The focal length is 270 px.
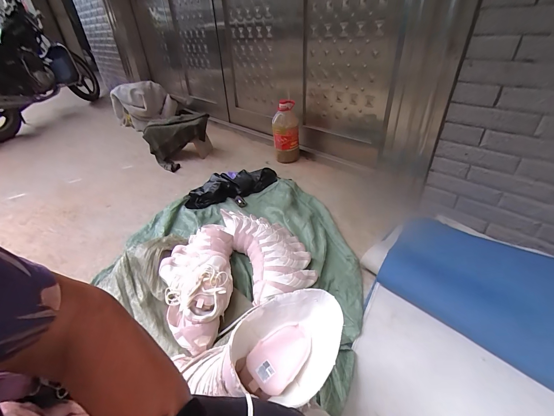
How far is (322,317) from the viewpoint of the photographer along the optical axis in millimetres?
469

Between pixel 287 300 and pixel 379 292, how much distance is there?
502 millimetres

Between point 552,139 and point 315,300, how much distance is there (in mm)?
886

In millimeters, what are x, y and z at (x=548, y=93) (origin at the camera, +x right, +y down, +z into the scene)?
(765, -322, 757)

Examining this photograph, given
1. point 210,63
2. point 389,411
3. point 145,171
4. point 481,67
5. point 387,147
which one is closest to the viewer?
point 389,411

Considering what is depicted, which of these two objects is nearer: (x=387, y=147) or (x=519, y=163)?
(x=519, y=163)

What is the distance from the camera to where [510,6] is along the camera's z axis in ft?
2.46

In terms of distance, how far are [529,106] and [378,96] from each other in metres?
0.63

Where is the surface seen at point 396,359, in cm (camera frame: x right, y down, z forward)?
(30.9, 39.0, 69.3)

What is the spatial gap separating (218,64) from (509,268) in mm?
2254

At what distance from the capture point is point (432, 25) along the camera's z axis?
929 millimetres

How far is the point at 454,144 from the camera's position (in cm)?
96.6

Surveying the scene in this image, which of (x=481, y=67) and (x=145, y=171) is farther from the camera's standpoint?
(x=145, y=171)

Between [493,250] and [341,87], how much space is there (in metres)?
1.00

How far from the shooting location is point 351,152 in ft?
5.26

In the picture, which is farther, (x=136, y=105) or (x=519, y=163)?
(x=136, y=105)

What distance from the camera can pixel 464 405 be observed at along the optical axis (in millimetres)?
612

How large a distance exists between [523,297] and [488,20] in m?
0.82

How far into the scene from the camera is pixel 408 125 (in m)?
1.29

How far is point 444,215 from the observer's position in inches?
42.73

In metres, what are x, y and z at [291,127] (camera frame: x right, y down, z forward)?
(0.079, -0.436, 1.456)

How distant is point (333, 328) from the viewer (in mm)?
452

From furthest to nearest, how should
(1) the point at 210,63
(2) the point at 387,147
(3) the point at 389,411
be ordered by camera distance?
(1) the point at 210,63
(2) the point at 387,147
(3) the point at 389,411
